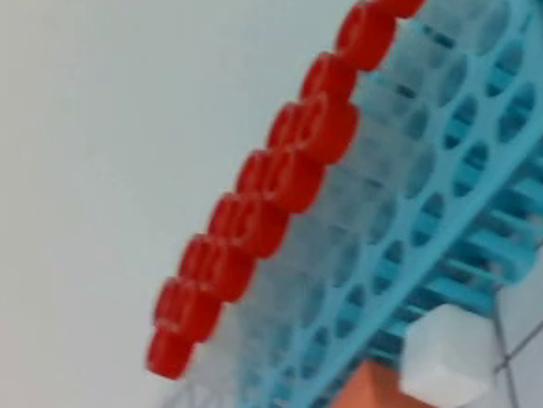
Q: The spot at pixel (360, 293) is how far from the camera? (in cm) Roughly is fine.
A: 49 centimeters
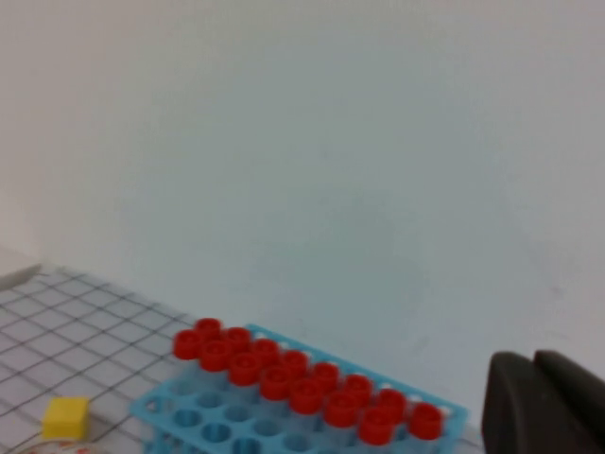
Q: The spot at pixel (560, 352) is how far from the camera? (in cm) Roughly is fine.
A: 53 centimeters
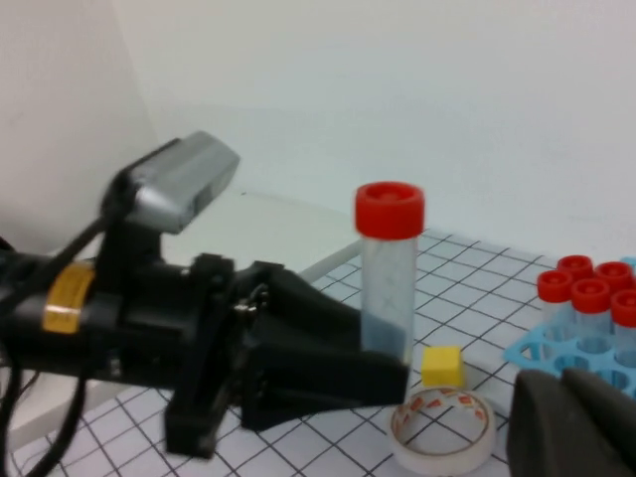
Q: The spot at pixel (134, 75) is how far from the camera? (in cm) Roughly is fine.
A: 136 centimeters
